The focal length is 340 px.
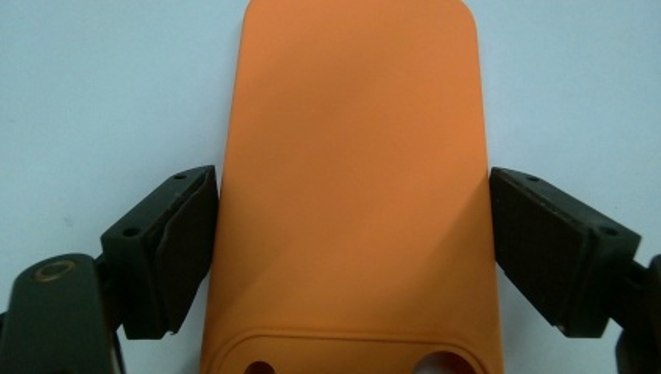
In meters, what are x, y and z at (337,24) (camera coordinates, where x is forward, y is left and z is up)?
(0.097, -0.002, 0.047)

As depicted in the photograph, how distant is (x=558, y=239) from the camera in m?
0.07

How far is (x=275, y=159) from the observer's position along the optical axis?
0.289 ft

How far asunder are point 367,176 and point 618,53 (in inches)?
4.26

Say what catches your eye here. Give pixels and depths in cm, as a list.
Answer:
- orange phone case (354, 187): 8.6 cm

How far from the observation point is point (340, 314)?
0.08m

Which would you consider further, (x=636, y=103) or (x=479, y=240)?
(x=636, y=103)

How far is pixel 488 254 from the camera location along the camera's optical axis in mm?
84

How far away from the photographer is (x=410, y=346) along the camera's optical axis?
3.08 inches

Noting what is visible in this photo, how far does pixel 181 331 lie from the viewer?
93 mm

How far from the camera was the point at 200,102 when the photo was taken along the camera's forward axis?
0.365ft

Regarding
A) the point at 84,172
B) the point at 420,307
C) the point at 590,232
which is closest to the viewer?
the point at 590,232

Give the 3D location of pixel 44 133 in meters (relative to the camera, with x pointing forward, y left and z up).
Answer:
(0.107, 0.092, 0.017)

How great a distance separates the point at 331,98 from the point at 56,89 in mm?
93

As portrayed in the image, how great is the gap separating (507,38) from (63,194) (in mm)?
156

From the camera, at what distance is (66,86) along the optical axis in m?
0.11

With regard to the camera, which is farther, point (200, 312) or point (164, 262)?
point (200, 312)

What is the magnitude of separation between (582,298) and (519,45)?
0.308 feet
